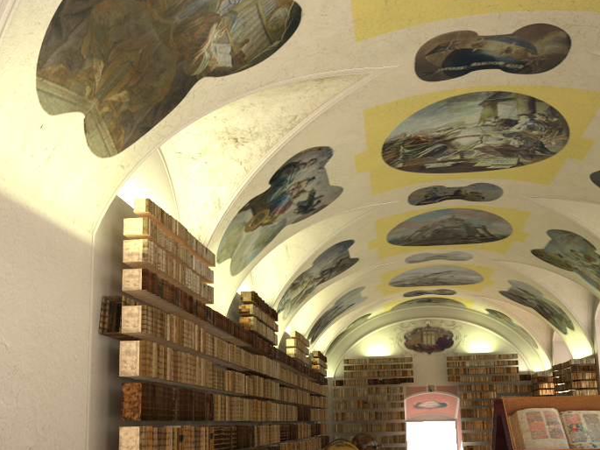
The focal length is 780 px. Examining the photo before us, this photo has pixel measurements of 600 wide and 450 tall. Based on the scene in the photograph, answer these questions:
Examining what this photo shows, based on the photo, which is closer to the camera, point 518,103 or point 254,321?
point 518,103

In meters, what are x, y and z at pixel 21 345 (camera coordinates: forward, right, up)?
(7.85, -2.83, -1.22)

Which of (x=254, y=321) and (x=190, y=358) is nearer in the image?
(x=190, y=358)

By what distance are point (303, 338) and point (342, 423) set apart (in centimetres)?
1230

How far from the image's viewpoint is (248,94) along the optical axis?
11414mm

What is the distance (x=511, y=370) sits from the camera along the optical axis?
121ft

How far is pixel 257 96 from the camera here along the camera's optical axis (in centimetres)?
1258

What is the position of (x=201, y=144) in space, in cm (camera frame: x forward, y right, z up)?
(1357, -170, 140)

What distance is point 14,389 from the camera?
7643 mm

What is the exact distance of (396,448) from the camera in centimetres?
3626

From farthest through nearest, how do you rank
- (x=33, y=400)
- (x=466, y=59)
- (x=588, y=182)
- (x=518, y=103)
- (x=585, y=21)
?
(x=588, y=182)
(x=518, y=103)
(x=466, y=59)
(x=585, y=21)
(x=33, y=400)

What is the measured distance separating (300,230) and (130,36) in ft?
35.1

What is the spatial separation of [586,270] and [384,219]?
6879 mm

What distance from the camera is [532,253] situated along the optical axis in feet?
81.8

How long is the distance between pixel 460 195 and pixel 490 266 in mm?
8876

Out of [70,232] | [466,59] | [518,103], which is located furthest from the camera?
[518,103]

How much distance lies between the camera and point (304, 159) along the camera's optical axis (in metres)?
15.0

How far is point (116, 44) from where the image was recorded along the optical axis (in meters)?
8.46

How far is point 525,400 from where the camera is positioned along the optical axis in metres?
8.25

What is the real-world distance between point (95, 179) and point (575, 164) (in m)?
11.2

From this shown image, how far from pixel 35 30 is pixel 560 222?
1675 cm

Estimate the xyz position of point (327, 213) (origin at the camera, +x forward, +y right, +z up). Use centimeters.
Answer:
(1891, 66, 28)

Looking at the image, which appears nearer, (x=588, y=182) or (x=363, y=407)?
(x=588, y=182)
